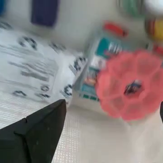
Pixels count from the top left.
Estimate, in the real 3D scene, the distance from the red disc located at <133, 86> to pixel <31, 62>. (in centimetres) 16.1 cm
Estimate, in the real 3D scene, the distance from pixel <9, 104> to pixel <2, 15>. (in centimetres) 13.5 cm
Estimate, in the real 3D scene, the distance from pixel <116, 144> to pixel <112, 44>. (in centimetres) 17.5 cm
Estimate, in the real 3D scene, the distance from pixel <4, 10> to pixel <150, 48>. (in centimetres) 23.9 cm
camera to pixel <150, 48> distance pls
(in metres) 0.240 m
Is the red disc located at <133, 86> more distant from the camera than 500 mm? No
